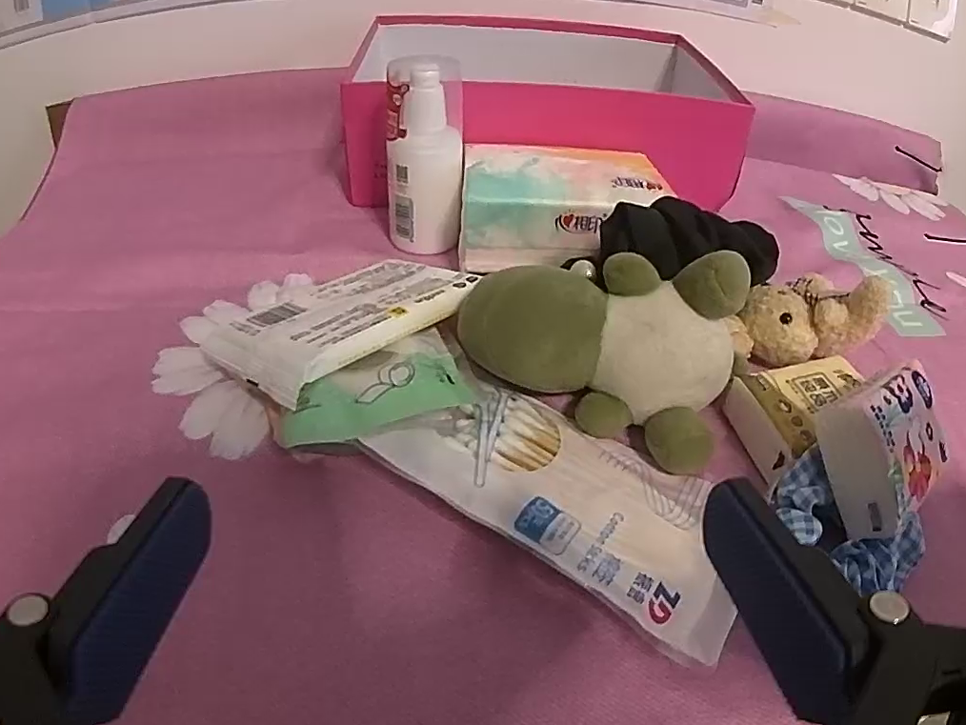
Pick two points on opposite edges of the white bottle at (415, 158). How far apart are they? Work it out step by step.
Physical size: about 4.3 cm
Edges: (388, 158), (462, 158)
Size in pixels = 462 - 388 = 74 px
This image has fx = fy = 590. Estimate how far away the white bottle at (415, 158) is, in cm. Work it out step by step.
Distance from the camera = focal length * physical size / size in pixels = 590 * 4.3 / 74 = 34.3 cm
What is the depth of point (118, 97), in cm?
51.6
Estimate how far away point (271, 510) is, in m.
0.21
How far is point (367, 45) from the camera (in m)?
0.43
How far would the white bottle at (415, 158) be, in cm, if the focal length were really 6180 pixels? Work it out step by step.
Distance from the camera = focal length * physical size / size in pixels = 6180 * 4.3 / 74 = 359.1 cm
